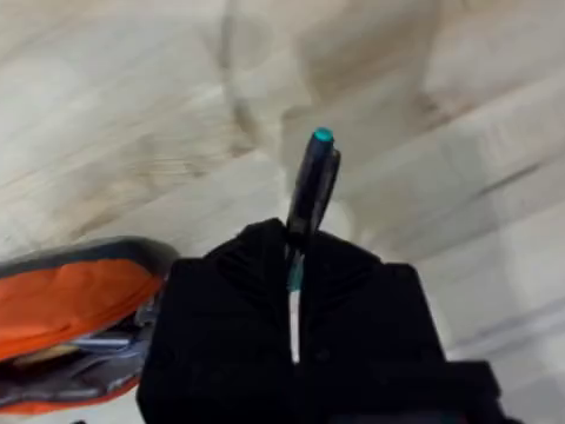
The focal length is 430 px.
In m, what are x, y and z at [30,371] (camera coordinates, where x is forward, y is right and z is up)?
(0.330, -0.190, -0.120)

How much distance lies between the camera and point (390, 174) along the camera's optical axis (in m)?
0.315

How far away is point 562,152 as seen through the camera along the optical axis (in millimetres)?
299

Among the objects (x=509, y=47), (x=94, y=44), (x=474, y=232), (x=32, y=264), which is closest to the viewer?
(x=509, y=47)

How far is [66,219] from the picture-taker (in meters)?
0.351

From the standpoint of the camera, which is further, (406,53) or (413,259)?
(413,259)

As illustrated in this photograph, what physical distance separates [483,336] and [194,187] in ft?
0.869

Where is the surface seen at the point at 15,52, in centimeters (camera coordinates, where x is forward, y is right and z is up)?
(30.7, -18.9, 11.4)

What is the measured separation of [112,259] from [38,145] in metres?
0.105

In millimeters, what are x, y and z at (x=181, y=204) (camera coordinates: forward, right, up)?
(338, -78, 6)

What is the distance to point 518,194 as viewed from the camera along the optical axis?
1.025ft

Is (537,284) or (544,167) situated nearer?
(544,167)

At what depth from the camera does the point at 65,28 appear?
298mm

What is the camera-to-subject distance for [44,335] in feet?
0.915

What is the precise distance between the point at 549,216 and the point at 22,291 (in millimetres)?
389

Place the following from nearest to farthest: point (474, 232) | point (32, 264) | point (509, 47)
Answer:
point (509, 47)
point (474, 232)
point (32, 264)

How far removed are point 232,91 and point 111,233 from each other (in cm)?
15.4

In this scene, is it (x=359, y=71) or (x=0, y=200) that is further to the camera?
(x=0, y=200)

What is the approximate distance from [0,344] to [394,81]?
1.024ft

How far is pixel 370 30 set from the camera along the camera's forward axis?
282 millimetres

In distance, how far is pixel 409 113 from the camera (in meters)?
0.299

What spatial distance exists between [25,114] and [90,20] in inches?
3.48

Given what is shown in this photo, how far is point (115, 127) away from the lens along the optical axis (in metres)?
0.321
